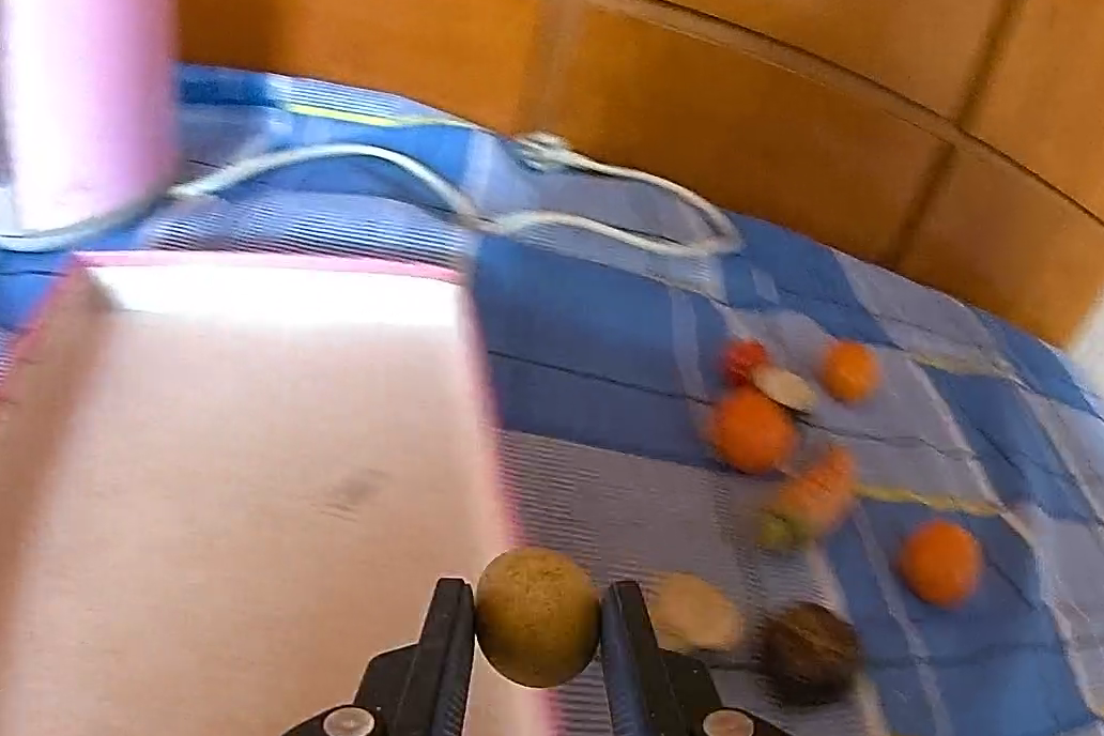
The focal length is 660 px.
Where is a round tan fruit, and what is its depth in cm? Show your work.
Position in the image: (537, 619)
Opposite edges: (538, 548), (538, 688)
Apparent span = 688 - 548 = 140 px
Physical span ~ 2.6 cm
Depth = focal length * physical span / apparent span = 660 * 2.6 / 140 = 12.3 cm
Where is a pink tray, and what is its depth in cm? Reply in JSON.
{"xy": [198, 494], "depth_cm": 20.7}
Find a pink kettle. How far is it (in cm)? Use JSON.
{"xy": [48, 34], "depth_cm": 21.3}
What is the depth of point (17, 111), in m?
0.23
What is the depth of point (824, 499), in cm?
26.0
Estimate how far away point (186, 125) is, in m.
0.42
